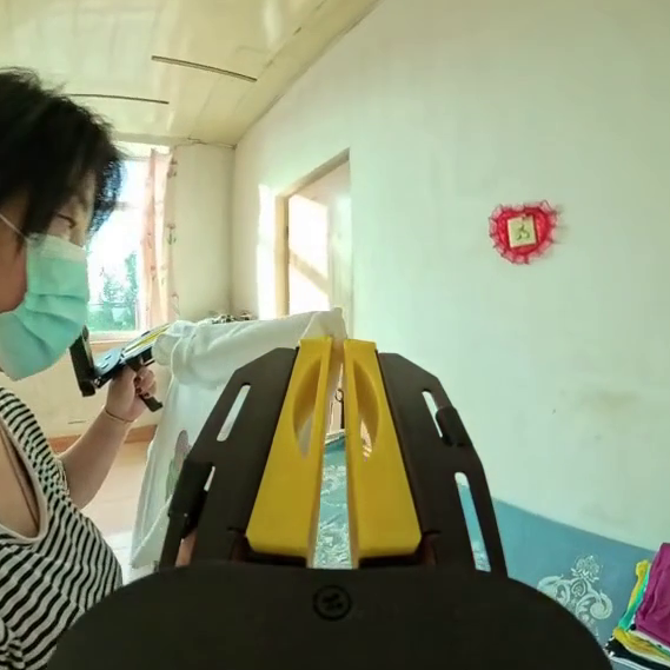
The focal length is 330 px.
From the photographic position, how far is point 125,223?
308.8 centimetres

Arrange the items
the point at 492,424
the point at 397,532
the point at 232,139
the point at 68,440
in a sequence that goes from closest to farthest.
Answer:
1. the point at 397,532
2. the point at 492,424
3. the point at 68,440
4. the point at 232,139

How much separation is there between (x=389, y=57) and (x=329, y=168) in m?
0.89

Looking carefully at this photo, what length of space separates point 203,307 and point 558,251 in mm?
3462

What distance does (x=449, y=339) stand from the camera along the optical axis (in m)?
1.46

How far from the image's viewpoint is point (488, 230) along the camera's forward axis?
1259 millimetres

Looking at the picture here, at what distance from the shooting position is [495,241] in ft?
4.07

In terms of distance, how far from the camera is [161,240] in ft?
10.53

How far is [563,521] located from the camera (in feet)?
3.23

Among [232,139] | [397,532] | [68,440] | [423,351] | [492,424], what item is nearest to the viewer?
[397,532]

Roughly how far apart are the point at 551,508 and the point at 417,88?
2069mm

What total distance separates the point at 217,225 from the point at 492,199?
3192mm

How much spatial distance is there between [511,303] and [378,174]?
105.4 centimetres

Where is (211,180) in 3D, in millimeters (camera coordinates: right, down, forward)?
(-1448, -1823, 3494)

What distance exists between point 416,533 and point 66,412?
4.13 meters

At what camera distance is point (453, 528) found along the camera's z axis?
5.9cm

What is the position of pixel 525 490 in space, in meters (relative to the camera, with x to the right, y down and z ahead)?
(0.791, 0.633, 1.133)

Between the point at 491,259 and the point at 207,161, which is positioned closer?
the point at 491,259

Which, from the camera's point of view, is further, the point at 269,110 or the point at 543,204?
the point at 269,110

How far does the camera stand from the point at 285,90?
251.8 centimetres

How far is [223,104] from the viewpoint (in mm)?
2667

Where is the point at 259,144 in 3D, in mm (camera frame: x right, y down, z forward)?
(-773, -1972, 3042)

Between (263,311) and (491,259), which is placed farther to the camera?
(263,311)
